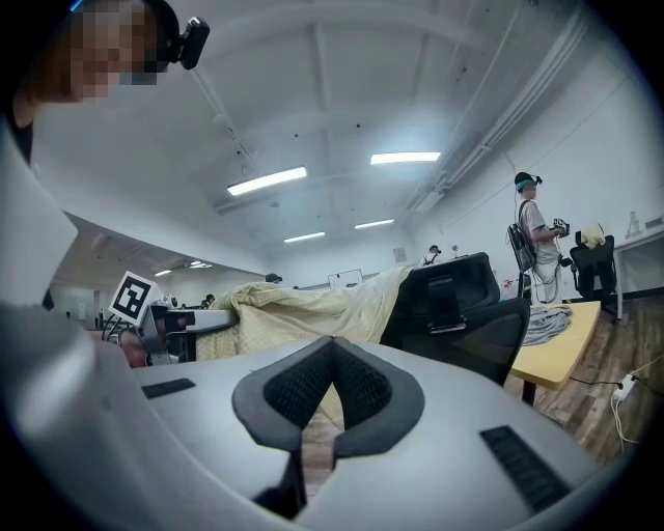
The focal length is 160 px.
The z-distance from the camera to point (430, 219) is 4.50 meters.
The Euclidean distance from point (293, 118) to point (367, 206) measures 3.38 meters.
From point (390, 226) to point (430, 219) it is 1.63 meters.
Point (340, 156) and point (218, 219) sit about 3.37 meters from each other.
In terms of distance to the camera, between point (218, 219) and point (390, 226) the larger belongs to point (390, 226).
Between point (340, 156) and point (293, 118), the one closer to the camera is point (293, 118).
